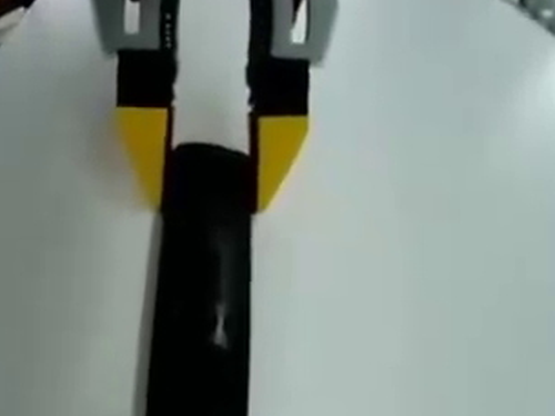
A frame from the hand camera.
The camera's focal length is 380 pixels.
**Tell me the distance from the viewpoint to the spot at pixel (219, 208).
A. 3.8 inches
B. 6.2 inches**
B

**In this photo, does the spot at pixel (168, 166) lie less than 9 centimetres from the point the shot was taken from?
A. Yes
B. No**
B

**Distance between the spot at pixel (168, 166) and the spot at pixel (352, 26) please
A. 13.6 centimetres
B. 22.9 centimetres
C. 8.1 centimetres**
B

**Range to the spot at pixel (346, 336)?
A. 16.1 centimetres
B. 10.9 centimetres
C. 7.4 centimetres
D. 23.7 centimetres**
A

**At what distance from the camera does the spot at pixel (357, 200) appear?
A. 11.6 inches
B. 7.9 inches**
B

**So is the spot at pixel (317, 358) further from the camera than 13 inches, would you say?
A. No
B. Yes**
A

